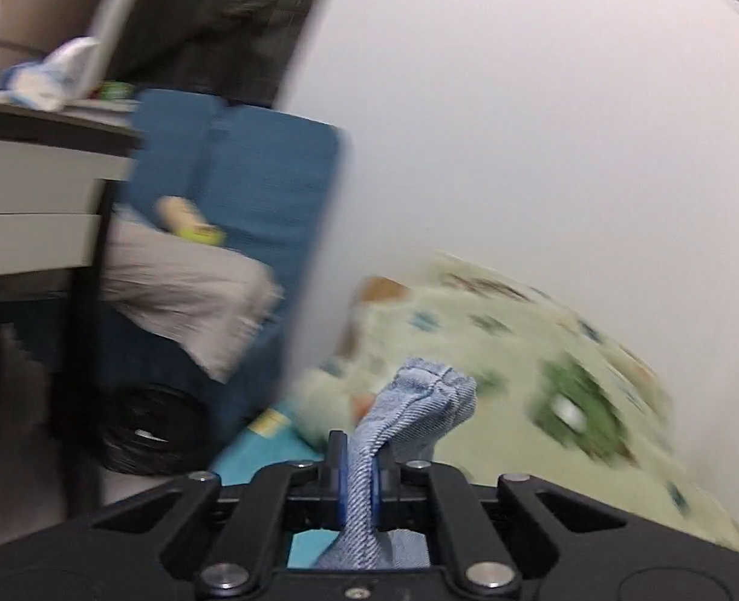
which farther pixel (604, 11) vs pixel (83, 28) ... pixel (83, 28)
pixel (676, 357) depth value (centimetres) ... 99.7
d(pixel (179, 420), pixel (676, 357)) (centimetres) ... 120.1
pixel (651, 295) camera range (centimetres) ... 99.6
excess range of pixel (156, 121) relative to pixel (179, 420) (centimetres) ... 30.7
pixel (161, 463) camera range (centimetres) ... 65.2
real distance pixel (651, 295) to pixel (604, 11) (centimetres) ... 77.8
